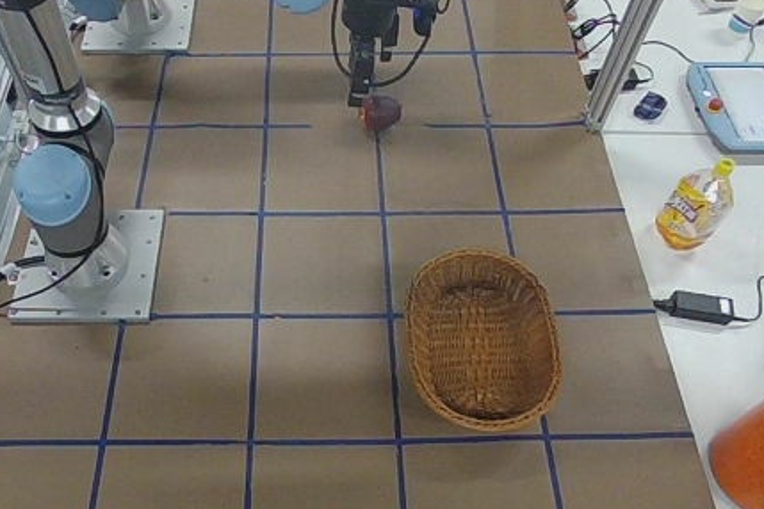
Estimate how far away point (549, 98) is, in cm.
145.7
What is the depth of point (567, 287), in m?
1.206
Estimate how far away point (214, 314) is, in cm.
118.4
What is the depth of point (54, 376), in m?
1.121
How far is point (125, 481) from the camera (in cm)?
103.2
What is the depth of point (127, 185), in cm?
133.8
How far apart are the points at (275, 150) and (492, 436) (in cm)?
74.7
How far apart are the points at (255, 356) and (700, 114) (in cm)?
119.3
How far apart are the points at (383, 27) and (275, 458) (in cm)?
66.0
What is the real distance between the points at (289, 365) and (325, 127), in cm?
58.3
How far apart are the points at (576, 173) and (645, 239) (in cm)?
19.8
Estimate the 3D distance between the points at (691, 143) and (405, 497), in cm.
110.9
